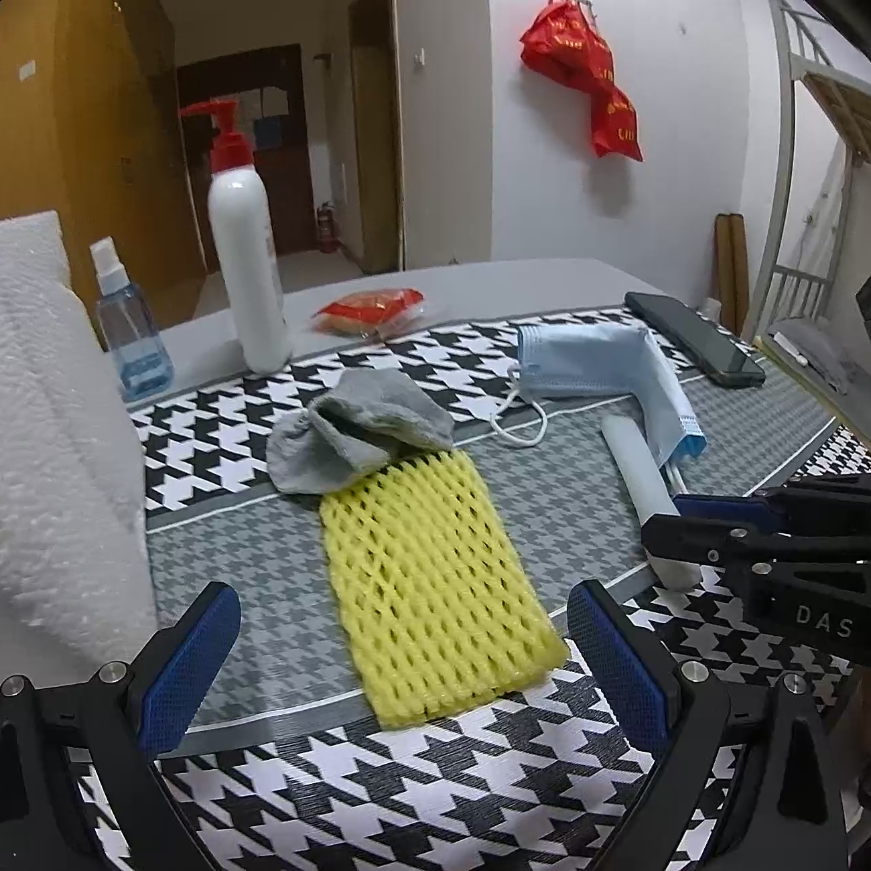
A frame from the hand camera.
[request] Is it correct to say that the blue face mask sits farther from the camera than the yellow sponge?
[reply] yes
[request] If you pan a magnifier upward starting at the photo's bottom edge, which of the blue face mask or the yellow sponge does it pass over first?
[reply] the yellow sponge
[request] A gripper starting at the camera moves straight at a fixed speed. Which of the yellow sponge or the blue face mask takes less time to reach?
[reply] the yellow sponge
[request] Scanning this photo from bottom to top, which of the blue face mask or the yellow sponge do you reach last?
[reply] the blue face mask
